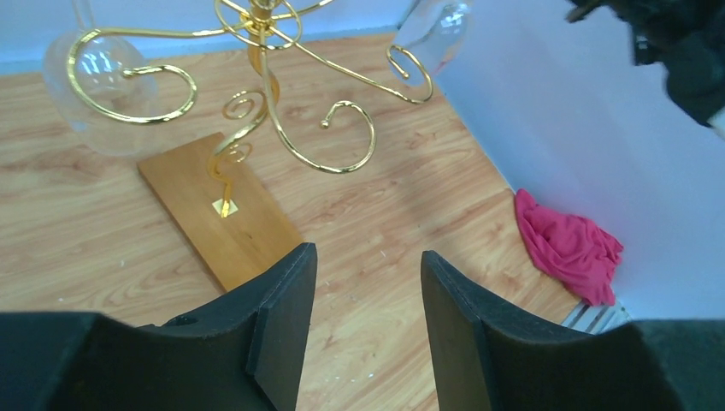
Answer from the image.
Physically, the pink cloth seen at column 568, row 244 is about 22.9 centimeters in length.
